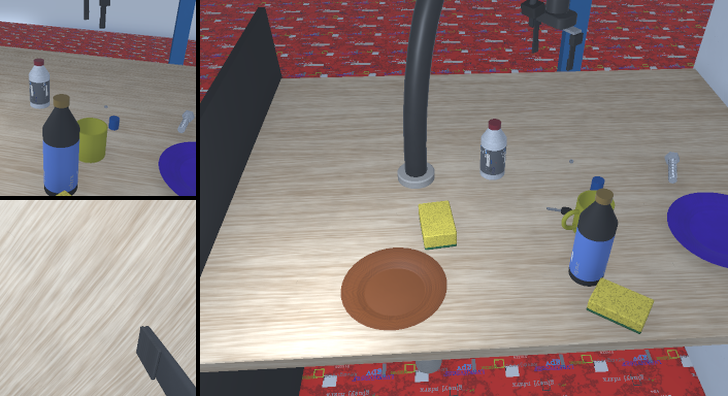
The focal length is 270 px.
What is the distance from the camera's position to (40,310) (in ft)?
1.295

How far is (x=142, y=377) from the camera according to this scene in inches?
18.88

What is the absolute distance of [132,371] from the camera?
469mm

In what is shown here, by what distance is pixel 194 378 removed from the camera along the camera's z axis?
50.9 cm

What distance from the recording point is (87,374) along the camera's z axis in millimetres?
454

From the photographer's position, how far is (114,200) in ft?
1.167

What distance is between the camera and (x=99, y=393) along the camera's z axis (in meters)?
0.476
